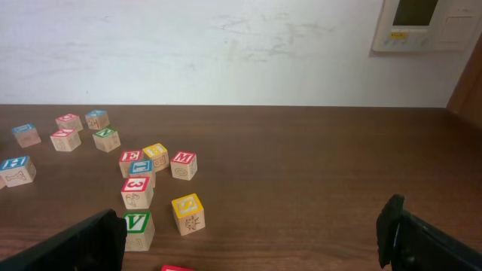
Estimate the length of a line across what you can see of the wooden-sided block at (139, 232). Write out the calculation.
Real size ~ 4.1 cm
Edge pixels: (139, 212), (139, 251)
Size in the image = 251 - 212 = 39 px
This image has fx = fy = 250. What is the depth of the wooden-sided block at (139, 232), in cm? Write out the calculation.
Distance from the camera = focal length * real size / size in the image = 250 * 4.1 / 39 = 26.3 cm
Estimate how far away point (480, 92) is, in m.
0.56
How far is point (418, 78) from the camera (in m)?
0.60
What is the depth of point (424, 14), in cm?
52.1
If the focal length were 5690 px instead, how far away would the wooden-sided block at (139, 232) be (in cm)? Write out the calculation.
Distance from the camera = focal length * real size / size in the image = 5690 * 4.1 / 39 = 598.2 cm
